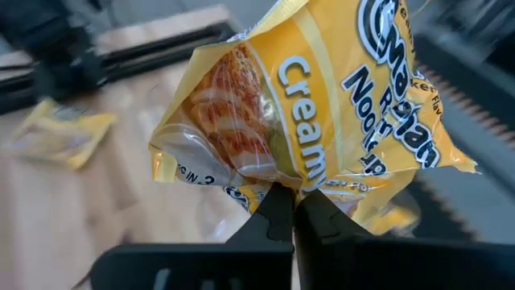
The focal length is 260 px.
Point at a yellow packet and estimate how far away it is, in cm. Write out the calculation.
Pixel: (58, 136)
Edges: (21, 123), (98, 143)
Size in the image = √((98 - 21)² + (143 - 123)²) = 80 px
True size ≈ 15.3 cm
Depth = focal length × true size / size in the image = 260 × 15.3 / 80 = 49.7 cm
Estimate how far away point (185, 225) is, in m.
0.41
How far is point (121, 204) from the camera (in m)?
0.42
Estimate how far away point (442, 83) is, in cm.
177.3
